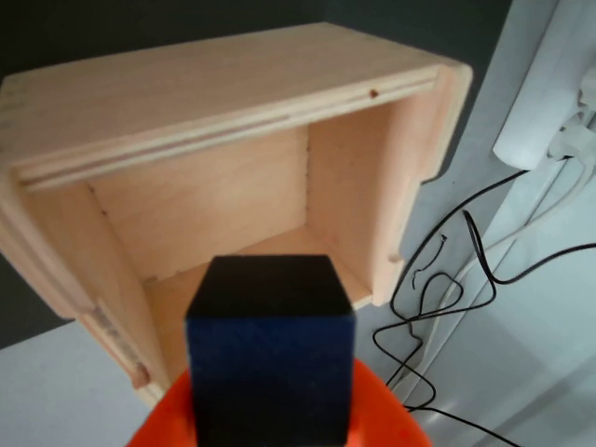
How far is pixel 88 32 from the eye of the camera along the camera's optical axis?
123 mm

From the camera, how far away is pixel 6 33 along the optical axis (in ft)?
0.365

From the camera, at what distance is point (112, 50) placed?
0.428 ft

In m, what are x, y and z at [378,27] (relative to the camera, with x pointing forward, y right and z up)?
(0.185, 0.047, 0.114)

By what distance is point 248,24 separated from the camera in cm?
15.0

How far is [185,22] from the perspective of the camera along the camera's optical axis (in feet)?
0.452

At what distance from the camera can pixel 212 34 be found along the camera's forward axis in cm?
14.6

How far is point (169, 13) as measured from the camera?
132 millimetres

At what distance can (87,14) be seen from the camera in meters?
0.120

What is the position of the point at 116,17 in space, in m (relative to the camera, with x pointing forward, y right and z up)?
(0.125, -0.070, 0.082)

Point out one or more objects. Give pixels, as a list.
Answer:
- cube [271,358]
